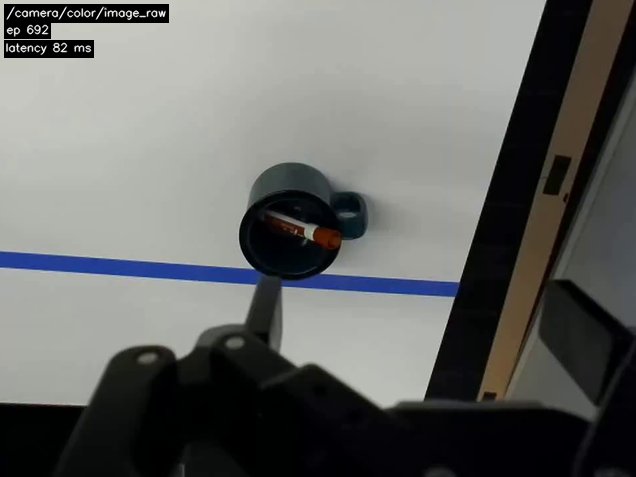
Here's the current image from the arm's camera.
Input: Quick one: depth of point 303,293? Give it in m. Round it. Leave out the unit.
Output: 0.63
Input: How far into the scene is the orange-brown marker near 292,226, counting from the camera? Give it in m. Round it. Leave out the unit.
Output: 0.50
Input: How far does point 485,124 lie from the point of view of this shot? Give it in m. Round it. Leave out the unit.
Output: 0.53
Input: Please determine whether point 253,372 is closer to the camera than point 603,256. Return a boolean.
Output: true
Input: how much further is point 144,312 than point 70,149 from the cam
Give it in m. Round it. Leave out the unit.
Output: 0.12
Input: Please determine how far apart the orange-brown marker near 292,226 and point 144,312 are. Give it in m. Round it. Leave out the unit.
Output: 0.27
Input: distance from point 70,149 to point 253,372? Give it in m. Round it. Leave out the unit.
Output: 0.51
